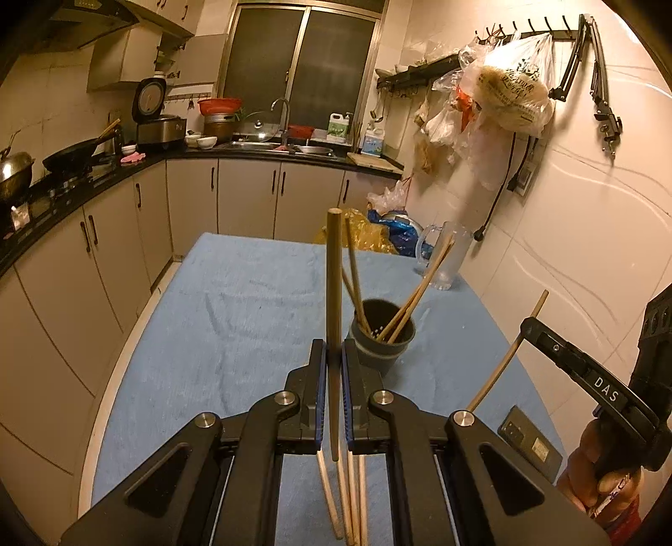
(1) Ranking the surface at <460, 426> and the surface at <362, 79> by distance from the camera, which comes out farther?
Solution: the surface at <362, 79>
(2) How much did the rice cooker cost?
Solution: The photo doesn't show a price, so I can't tell what it cost.
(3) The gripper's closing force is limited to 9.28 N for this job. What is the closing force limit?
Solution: The closing force limit is 9.28 N.
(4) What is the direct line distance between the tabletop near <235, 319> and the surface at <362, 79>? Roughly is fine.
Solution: ~201 centimetres
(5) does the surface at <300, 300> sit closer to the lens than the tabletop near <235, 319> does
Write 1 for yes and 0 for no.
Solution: 0
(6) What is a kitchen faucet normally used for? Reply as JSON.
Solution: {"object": "kitchen faucet", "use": "supplying water for washing and cooking"}
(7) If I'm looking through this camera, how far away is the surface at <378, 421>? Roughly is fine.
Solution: ~7 centimetres
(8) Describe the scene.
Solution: A black two-jawed gripper holds a wooden stick upright over a table with a blue cover, where a dark cup holds more sticks and others lie loose. Behind it is a kitchen with pale cabinets, a dark counter and a sink below a window. Plastic bags hang from a rack on the right wall, and a hand holds another black device at the right edge.
